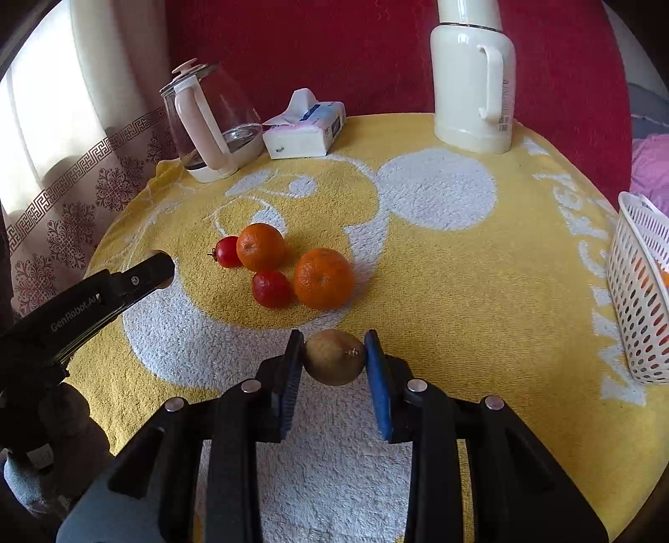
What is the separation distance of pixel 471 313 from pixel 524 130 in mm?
405

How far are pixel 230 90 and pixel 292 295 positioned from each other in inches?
13.87

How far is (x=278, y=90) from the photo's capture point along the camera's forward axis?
637mm

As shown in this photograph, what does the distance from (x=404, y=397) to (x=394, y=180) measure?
0.769ft

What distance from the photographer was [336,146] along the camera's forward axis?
1.129 ft

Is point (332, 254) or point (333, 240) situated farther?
point (333, 240)

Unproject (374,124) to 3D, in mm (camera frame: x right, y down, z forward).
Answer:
(72, -246, 369)

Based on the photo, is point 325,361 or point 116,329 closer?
point 325,361

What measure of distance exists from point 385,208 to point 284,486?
232 millimetres

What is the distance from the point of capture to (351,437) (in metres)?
0.120

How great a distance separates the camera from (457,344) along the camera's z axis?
0.140m

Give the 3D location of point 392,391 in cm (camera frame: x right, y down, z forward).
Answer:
(2.0, 3.8, 7.5)

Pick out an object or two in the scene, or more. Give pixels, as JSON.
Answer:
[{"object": "white mesh basket", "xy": [639, 292]}]

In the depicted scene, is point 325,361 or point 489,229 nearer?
point 325,361

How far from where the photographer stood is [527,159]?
254 mm

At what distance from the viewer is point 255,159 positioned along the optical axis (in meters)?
0.375

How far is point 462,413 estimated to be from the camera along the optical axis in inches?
2.57

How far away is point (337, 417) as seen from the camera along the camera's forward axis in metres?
0.129
